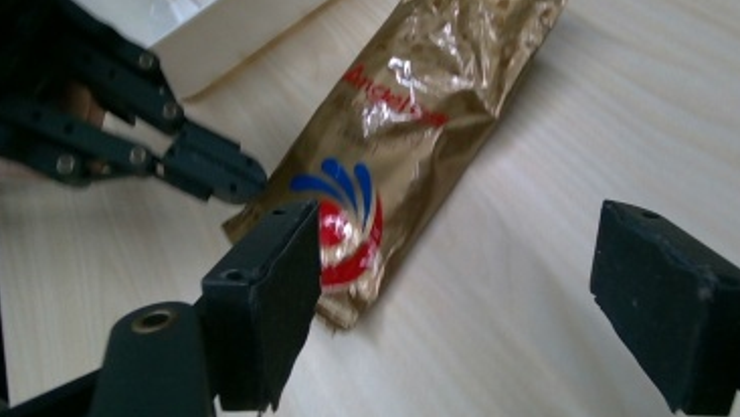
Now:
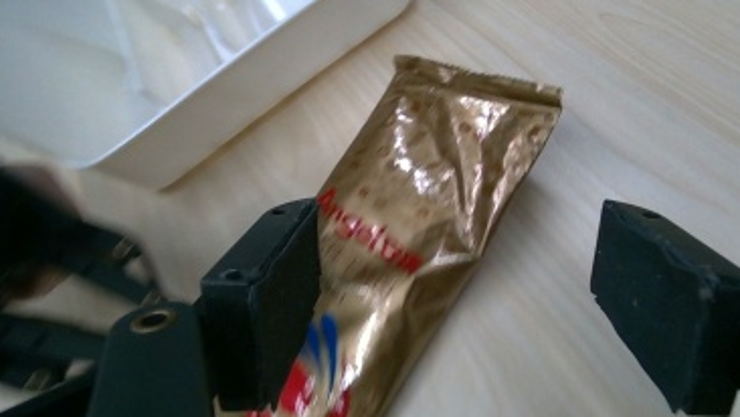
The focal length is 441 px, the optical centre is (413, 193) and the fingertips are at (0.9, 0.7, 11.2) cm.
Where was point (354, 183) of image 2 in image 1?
[382, 61]
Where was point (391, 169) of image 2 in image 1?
[416, 50]
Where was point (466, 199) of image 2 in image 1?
[483, 72]
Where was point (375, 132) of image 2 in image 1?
[400, 21]
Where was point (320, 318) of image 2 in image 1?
[354, 169]
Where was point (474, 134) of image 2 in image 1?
[490, 20]
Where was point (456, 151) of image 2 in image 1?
[475, 34]
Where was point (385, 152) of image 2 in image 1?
[410, 38]
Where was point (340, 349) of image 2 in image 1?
[373, 191]
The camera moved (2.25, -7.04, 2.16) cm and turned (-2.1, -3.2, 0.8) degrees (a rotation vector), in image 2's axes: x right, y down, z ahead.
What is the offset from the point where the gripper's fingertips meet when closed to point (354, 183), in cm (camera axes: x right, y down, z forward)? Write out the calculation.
In image 1: (382, 61)
Lens distortion: small
With the camera's turn undone = (382, 61) rotated by (2.1, 3.2, -0.8) degrees = (404, 44)
Parallax in y = 44 - 183 = -139 px
Pixels from centre = 44 - 193 = -149 px
Depth = (focal length * move down - pixels from centre * move ahead) / parallax = (441 * (-7.04) - (-149) * 2.16) / (-139) = (-3104.64 - (-321.84)) / (-139) = -2782.8 / (-139) = 20.0 cm
Right of the camera = (x - centre x) * depth / focal length = (354 - 413) * 20.0 / 441 = -2.7 cm
Down from the camera = (y - centre y) * depth / focal length = (183 - 193) * 20.0 / 441 = -0.5 cm
From the fingertips = (right, down, depth) - fingertips = (-2.7, -0.5, 20.0) - (0.9, 0.7, 11.2) = (-3.6, -1.2, 8.8) cm
Would the fingertips close on that exact spot? no
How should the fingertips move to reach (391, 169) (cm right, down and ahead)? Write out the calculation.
In image 1: (416, 50)
Lens distortion: small
With the camera's turn undone = (416, 50) rotated by (2.1, 3.2, -0.8) degrees = (439, 31)
Parallax in y = 31 - 169 = -138 px
Pixels from centre = 31 - 193 = -162 px
Depth = (focal length * move down - pixels from centre * move ahead) / parallax = (441 * (-7.04) - (-162) * 2.16) / (-138) = (-3104.64 - (-349.92)) / (-138) = -2754.72 / (-138) = 20.0 cm
Right of the camera = (x - centre x) * depth / focal length = (391 - 413) * 20.0 / 441 = -1.0 cm
Down from the camera = (y - centre y) * depth / focal length = (169 - 193) * 20.0 / 441 = -1.1 cm
From the fingertips = (right, down, depth) - fingertips = (-1.0, -1.1, 20.0) - (0.9, 0.7, 11.2) = (-1.9, -1.8, 8.8) cm
Would the fingertips close on that exact spot? no
